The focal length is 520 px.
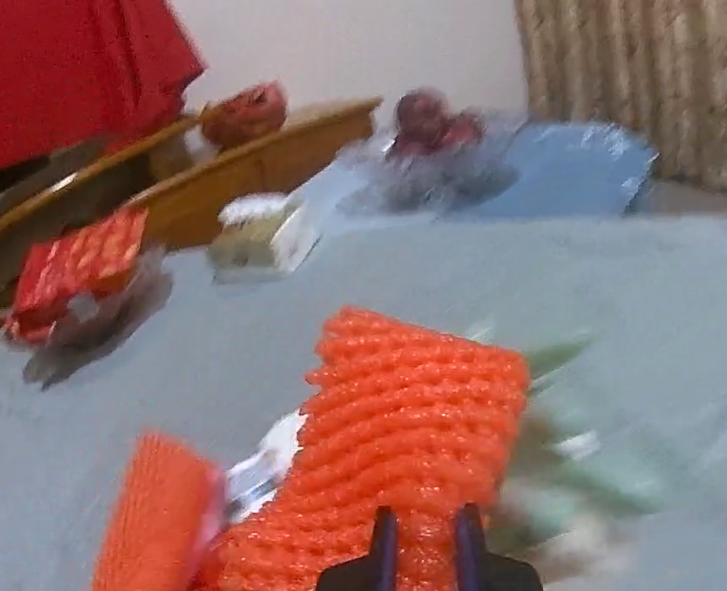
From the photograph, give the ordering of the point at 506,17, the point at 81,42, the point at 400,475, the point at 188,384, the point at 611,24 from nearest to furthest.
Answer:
the point at 400,475, the point at 188,384, the point at 81,42, the point at 611,24, the point at 506,17

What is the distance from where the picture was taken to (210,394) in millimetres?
441

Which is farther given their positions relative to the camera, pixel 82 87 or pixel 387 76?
pixel 387 76

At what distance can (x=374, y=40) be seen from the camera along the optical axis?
1.950m

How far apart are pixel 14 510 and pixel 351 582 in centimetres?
45.8

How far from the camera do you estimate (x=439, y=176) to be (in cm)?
65.5

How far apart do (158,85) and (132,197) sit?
0.957 ft

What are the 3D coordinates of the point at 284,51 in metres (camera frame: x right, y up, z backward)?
(-0.307, 0.911, -1.760)

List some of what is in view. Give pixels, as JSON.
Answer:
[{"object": "orange foam fruit net", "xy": [416, 420]}]

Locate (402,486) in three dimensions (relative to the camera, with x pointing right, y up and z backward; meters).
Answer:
(0.009, -0.045, -0.116)

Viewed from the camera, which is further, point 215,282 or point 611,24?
point 611,24

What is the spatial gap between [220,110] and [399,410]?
56.07 inches

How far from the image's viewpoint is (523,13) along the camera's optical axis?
7.509ft

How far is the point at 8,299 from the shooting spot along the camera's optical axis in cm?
138.3

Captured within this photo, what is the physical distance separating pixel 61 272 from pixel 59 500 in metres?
0.359

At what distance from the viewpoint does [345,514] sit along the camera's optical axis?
12.3cm

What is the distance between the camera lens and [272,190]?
1426mm

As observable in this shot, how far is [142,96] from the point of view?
114.6 cm
